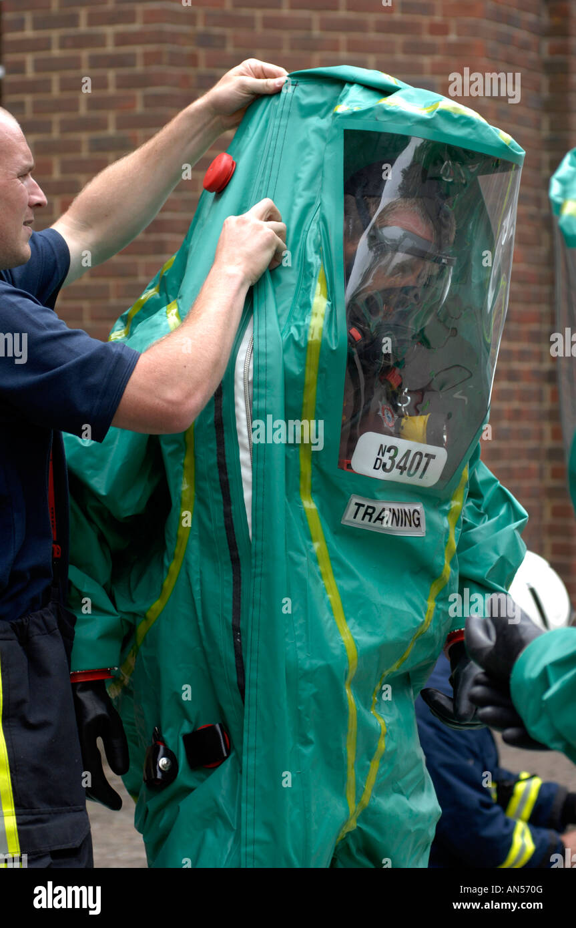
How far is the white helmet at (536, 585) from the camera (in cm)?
741.7
